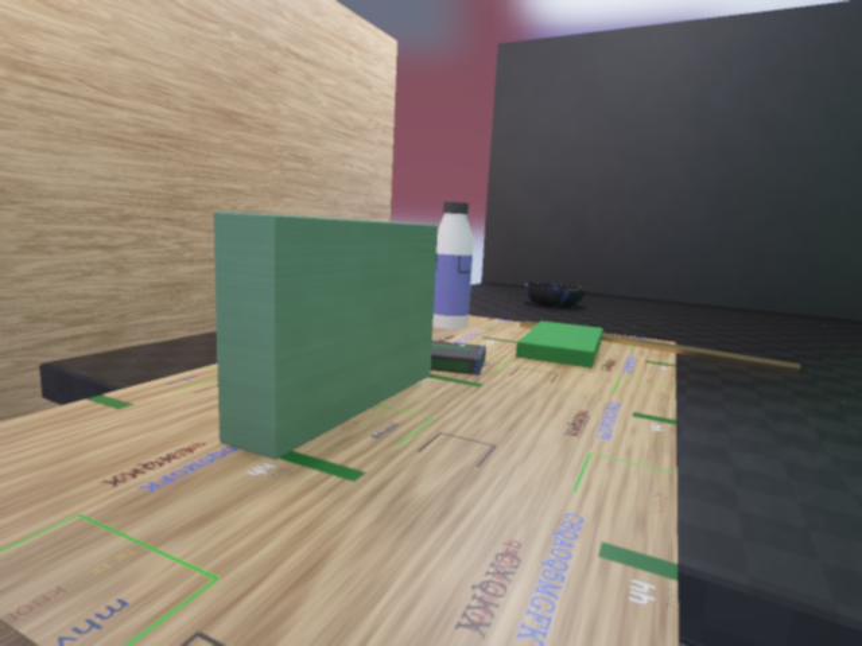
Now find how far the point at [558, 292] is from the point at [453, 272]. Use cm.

27.6 cm

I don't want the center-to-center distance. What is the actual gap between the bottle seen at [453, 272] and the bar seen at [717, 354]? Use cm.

6.6 cm

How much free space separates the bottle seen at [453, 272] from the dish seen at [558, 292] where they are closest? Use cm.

22.5 cm

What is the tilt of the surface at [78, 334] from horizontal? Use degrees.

90 deg

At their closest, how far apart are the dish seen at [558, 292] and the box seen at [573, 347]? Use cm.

22.2 cm

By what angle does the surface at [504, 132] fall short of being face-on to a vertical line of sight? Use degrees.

90 deg

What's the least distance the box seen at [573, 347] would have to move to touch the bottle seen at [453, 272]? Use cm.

8.4 cm

